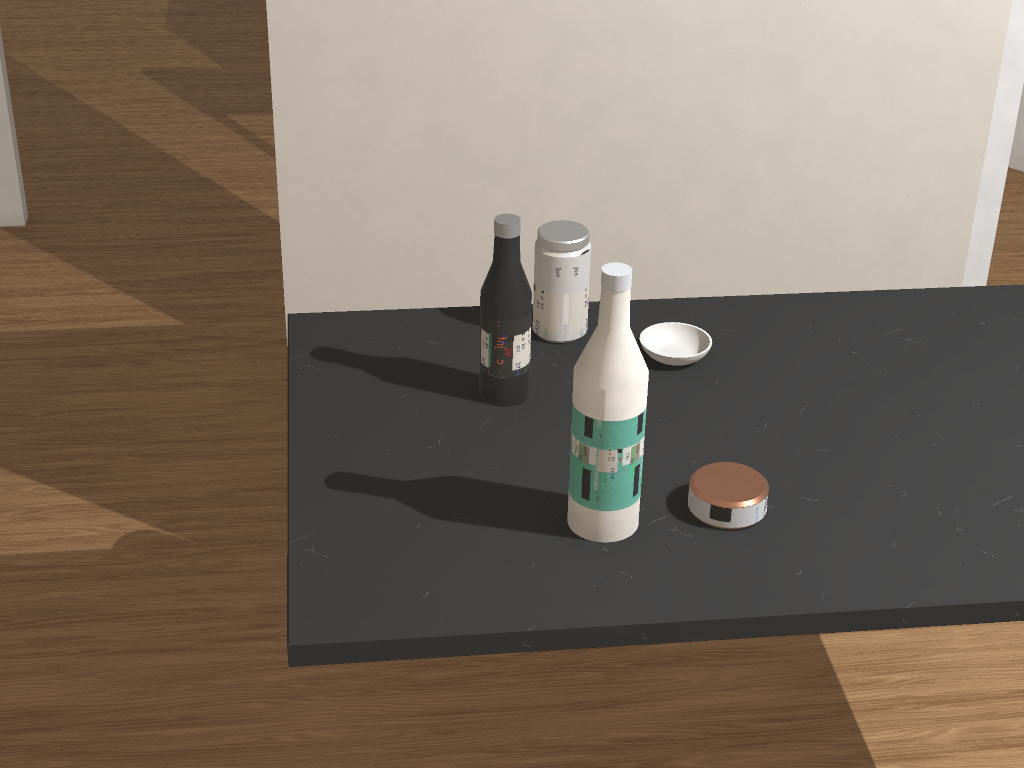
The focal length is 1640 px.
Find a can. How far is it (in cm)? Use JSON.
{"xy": [728, 495], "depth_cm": 173.8}
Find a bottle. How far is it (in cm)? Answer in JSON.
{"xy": [608, 420], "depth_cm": 164.4}
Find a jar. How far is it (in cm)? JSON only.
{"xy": [561, 281], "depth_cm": 203.4}
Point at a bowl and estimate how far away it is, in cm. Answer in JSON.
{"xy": [675, 343], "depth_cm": 208.0}
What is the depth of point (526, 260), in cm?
239.6
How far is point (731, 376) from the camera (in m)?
2.02
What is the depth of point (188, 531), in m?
2.77
